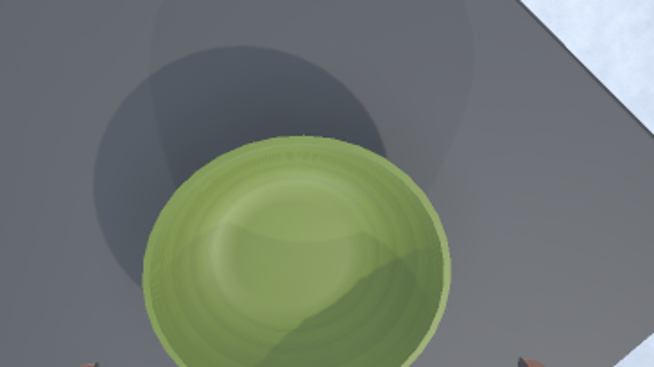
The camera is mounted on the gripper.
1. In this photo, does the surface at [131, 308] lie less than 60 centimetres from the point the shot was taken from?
yes
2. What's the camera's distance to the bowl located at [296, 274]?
30.1 centimetres
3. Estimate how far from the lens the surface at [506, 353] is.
33.3 centimetres
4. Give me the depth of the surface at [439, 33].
27.6 centimetres
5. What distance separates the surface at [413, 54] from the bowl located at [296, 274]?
11.5 centimetres
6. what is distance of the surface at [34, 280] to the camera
29.1 centimetres
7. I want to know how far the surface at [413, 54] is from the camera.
27.8 centimetres
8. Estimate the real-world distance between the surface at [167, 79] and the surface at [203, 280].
9.5 centimetres
